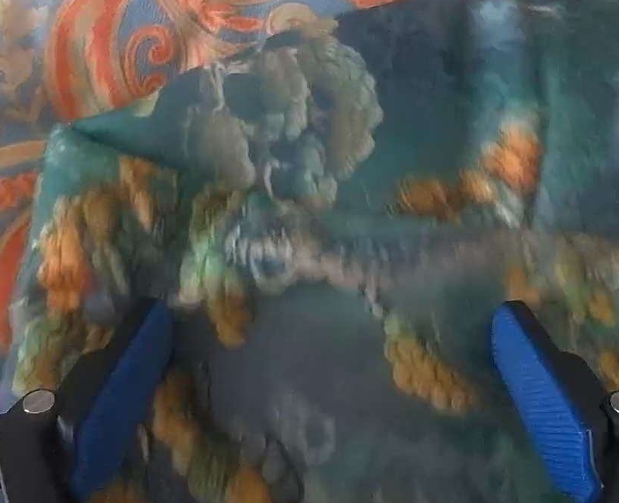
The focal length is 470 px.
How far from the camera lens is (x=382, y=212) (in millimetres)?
116

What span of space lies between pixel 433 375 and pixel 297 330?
0.033 metres

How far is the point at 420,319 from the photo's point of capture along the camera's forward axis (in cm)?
10.5

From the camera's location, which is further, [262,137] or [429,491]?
[262,137]

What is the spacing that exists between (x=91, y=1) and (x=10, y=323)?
0.363 ft

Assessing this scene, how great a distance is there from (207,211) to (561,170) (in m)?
0.100

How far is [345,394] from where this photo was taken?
98 millimetres

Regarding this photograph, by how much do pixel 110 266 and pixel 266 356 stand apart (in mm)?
42

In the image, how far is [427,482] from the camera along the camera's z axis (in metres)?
0.091

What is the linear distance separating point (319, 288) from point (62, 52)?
114mm

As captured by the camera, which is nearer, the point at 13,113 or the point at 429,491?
the point at 429,491

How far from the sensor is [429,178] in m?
0.118

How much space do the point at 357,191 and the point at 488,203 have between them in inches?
1.42

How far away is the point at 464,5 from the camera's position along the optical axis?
0.442ft

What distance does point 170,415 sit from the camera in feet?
0.317

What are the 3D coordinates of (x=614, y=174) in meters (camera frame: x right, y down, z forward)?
(0.095, -0.021, 0.120)

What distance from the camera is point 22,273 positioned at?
0.323ft

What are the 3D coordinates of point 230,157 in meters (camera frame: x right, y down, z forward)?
(-0.021, -0.024, 0.116)

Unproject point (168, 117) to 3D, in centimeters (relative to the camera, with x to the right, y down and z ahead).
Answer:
(-3.8, -3.5, 11.7)

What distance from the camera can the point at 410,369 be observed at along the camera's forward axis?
10.0 centimetres
